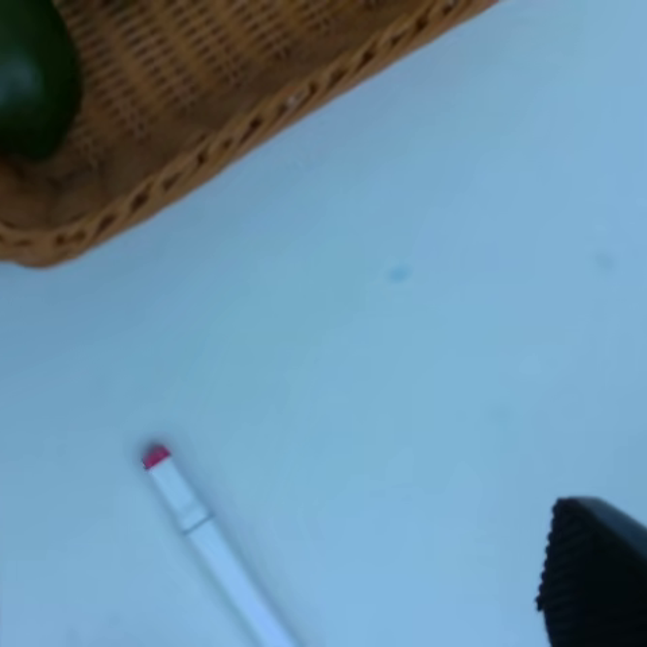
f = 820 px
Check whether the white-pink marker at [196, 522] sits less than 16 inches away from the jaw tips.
yep
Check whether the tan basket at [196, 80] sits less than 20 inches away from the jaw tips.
yep
